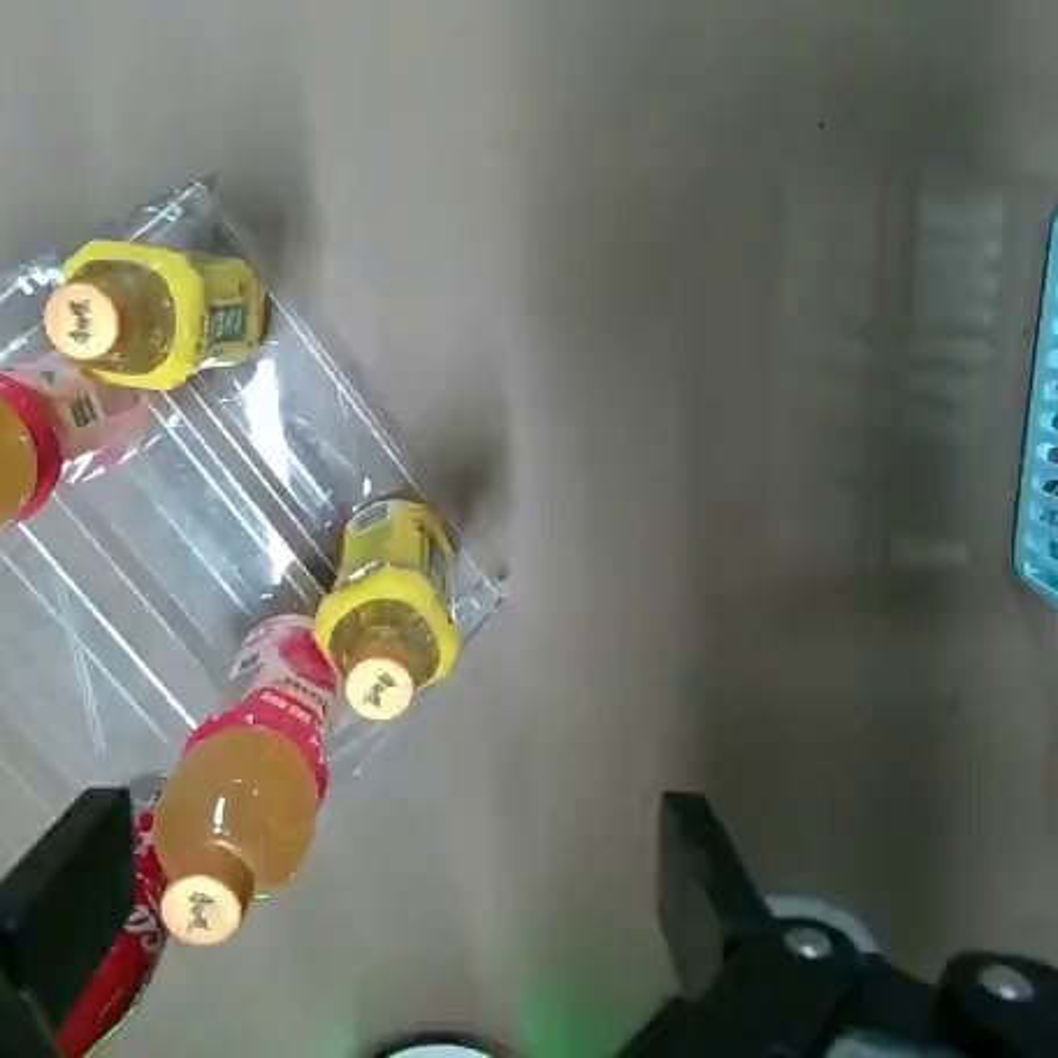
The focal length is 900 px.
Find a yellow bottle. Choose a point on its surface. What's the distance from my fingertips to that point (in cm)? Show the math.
Where the fingertips would meet: pixel (401, 806), depth ≈ 15.6 cm
Yellow bottle: pixel (386, 627), depth ≈ 40.1 cm
Forward = object depth − fingertip depth = 40.1 − 15.6 = 24.5 cm
Right of the fingertips ≈ -2.0 cm
Down from the fingertips ≈ 0.0 cm
Total distance = √(forward² + right² + down²) = √(24.5² + (-2.0)² + 0.0²) = 24.6 cm
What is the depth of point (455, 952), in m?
0.664
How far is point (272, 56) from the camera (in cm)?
51.2
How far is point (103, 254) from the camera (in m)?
0.372
